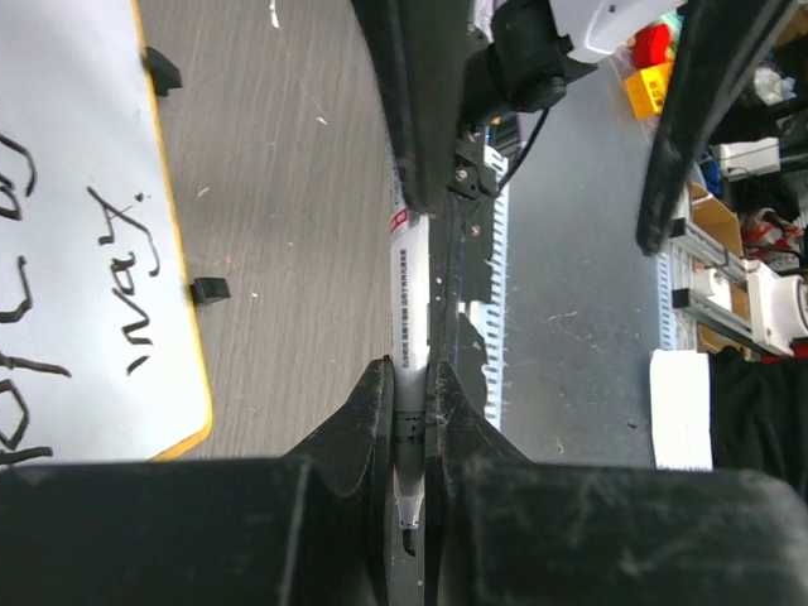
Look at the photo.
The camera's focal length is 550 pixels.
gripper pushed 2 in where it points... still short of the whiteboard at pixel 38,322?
Nope.
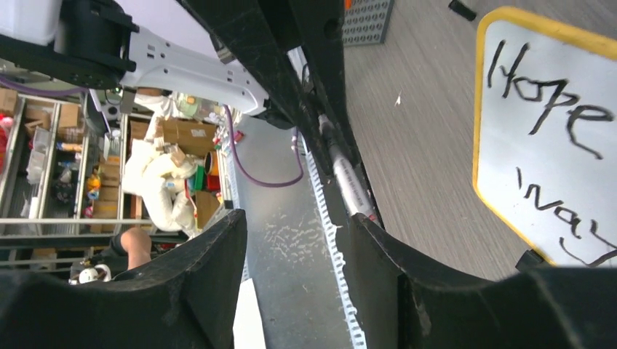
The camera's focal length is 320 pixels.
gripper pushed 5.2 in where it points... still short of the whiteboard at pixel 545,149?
Nope.
